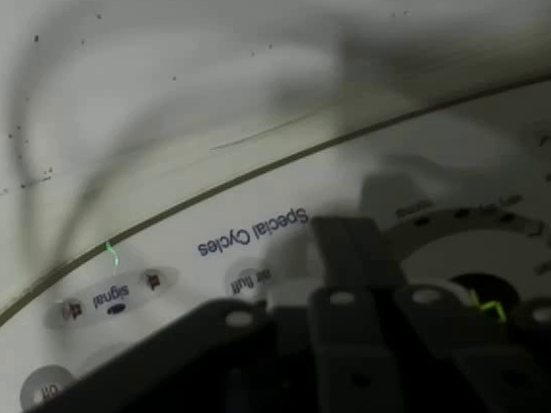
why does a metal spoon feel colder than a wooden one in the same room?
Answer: Metal conducts heat away from your hand faster than wood does.
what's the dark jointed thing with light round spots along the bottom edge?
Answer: It looks like the robot's own gripper.
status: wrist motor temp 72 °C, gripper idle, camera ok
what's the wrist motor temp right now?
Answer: 72 °C
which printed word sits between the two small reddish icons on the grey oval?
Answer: The word "signal" is between them.
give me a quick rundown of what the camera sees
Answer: It's a dim, upside-down view of a white appliance control panel with printed labels and dial markings. A dark gripper covers much of the bottom and casts shadows across the panel. The white surface above the panel has some small dark specks and a scratch.
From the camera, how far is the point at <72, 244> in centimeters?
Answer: 26.8 cm.
